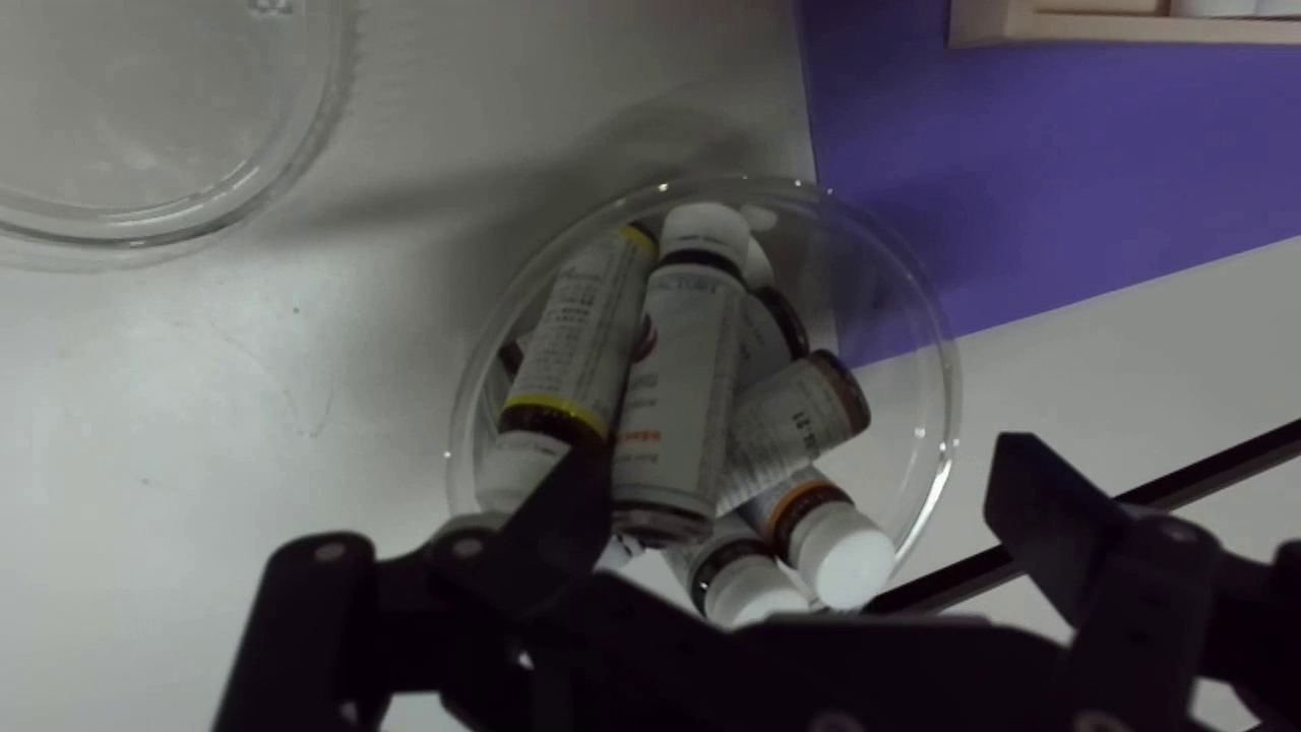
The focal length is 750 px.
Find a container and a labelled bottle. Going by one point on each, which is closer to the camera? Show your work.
Container: pixel (833, 250), depth ≈ 23.8 cm
Labelled bottle: pixel (801, 514), depth ≈ 19.7 cm
Compare the depths: 19.7 < 23.8
Closer: labelled bottle
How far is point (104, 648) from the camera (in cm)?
21.2
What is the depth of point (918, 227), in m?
0.243
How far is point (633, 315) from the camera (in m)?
0.184
